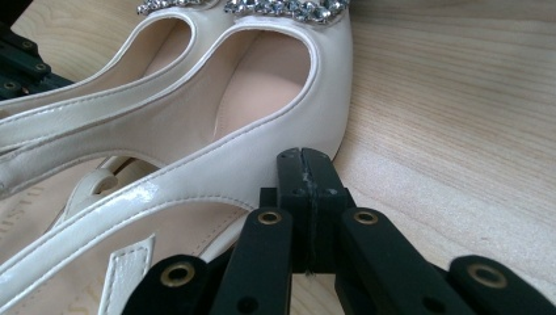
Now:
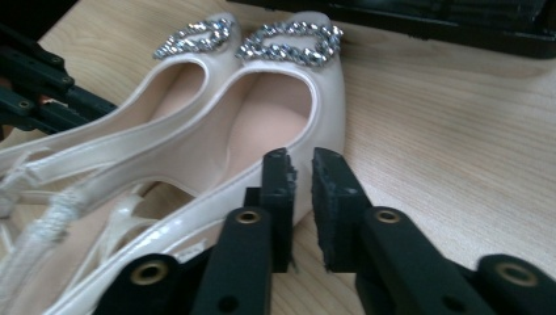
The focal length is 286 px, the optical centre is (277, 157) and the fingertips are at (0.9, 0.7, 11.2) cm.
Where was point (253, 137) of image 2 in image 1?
[243, 107]
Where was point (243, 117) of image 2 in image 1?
[234, 84]
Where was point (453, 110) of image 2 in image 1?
[491, 68]
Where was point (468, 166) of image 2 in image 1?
[516, 133]
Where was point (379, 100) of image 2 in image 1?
[397, 61]
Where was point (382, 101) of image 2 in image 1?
[402, 63]
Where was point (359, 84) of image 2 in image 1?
[372, 45]
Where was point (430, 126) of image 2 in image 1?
[464, 88]
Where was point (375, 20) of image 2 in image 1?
out of view
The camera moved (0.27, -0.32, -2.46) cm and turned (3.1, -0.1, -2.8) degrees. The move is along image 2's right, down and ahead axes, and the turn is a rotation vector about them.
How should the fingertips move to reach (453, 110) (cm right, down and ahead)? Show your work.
Same point in image 1: (491, 68)
Lens distortion: small
Corrected for the turn = (491, 68) rotated by (-3.1, 0.1, 2.8) degrees = (492, 95)
Disparity in x = 492 - 453 = 39 px
Pixels from centre = 492 - 277 = 215 px
Depth = (focal length * move right - pixels from centre * move ahead) / disparity = (286 * 0.27 - 215 * (-2.46)) / 39 = (77.22 - (-528.9)) / 39 = 606.12 / 39 = 15.5 cm
Right of the camera = (x - centre x) * depth / focal length = (453 - 277) * 15.5 / 286 = 9.5 cm
Down from the camera = (y - centre y) * depth / focal length = (110 - 157) * 15.5 / 286 = -2.5 cm
Offset = (right, down, depth) - fingertips = (9.5, -2.5, 15.5) - (0.9, 0.7, 11.2) = (8.6, -3.2, 4.3) cm
If I closed now, would that point be between the fingertips? no
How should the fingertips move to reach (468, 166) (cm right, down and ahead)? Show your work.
Same point in image 1: (516, 133)
Lens distortion: small
Corrected for the turn = (516, 133) rotated by (-3.1, 0.1, 2.8) degrees = (517, 160)
Disparity in x = 517 - 468 = 49 px
Pixels from centre = 517 - 277 = 240 px
Depth = (focal length * move right - pixels from centre * move ahead) / disparity = (286 * 0.27 - 240 * (-2.46)) / 49 = (77.22 - (-590.4)) / 49 = 667.62 / 49 = 13.6 cm
Right of the camera = (x - centre x) * depth / focal length = (468 - 277) * 13.6 / 286 = 9.1 cm
Down from the camera = (y - centre y) * depth / focal length = (166 - 157) * 13.6 / 286 = 0.4 cm
Offset = (right, down, depth) - fingertips = (9.1, 0.4, 13.6) - (0.9, 0.7, 11.2) = (8.2, -0.3, 2.4) cm
If I closed now, would that point be between the fingertips? no
